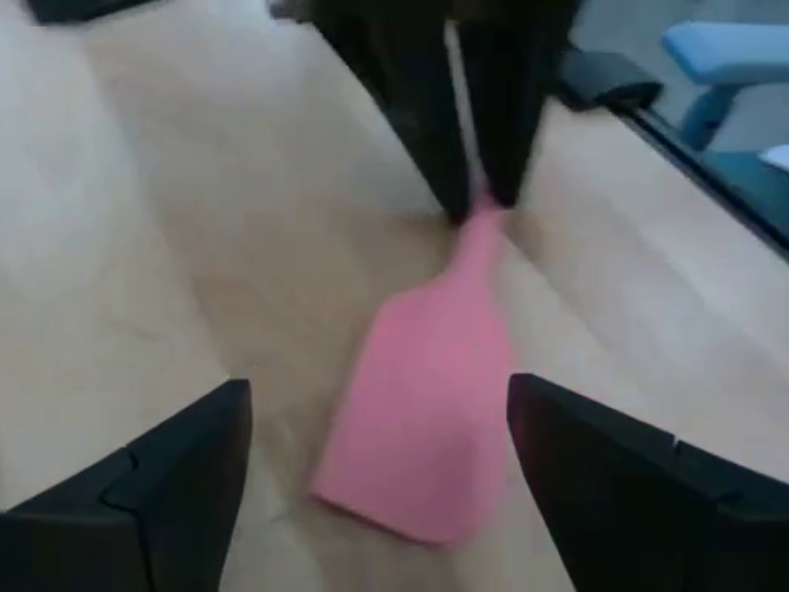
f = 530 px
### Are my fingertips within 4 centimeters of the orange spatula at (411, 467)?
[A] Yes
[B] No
A

